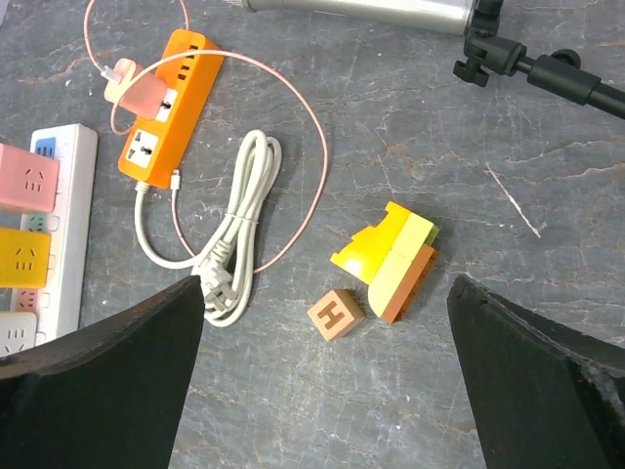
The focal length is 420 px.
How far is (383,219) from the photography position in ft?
1.158

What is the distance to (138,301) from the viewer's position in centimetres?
45.0

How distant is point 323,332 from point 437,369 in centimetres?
9.2

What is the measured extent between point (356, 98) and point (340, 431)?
28.6 centimetres

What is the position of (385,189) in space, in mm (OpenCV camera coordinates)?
(62, -38, 356)

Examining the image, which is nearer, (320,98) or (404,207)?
(404,207)

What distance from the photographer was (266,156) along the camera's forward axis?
0.372 meters

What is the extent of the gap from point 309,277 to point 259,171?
103 mm

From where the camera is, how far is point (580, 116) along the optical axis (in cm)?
30.2

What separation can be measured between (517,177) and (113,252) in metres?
0.412

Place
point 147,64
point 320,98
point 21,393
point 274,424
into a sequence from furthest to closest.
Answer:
point 147,64
point 320,98
point 274,424
point 21,393

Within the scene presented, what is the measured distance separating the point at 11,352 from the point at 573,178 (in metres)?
0.537

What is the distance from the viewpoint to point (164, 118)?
16.75 inches

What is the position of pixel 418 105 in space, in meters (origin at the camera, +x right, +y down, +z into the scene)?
(0.090, -0.109, 0.353)

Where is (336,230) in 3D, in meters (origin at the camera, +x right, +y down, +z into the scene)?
(0.021, -0.004, 0.369)

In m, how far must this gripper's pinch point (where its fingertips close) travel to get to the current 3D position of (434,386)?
0.216

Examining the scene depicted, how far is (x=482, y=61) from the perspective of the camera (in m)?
0.288

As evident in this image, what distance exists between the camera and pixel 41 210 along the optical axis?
1.528 ft

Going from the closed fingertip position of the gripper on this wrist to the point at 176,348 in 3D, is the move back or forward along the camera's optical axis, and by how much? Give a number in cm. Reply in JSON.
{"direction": "back", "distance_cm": 2.7}

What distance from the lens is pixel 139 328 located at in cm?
9.9

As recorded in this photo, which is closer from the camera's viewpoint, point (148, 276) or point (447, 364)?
point (447, 364)

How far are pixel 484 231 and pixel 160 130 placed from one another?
31.9cm

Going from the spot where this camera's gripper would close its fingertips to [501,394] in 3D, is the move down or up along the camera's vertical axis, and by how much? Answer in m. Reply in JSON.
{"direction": "down", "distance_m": 0.022}

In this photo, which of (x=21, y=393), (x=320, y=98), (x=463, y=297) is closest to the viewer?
(x=21, y=393)

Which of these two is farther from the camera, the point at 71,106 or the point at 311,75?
the point at 71,106

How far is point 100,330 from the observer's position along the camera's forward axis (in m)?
0.097

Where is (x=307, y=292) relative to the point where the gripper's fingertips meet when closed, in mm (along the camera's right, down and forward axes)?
(-9, 34, 223)
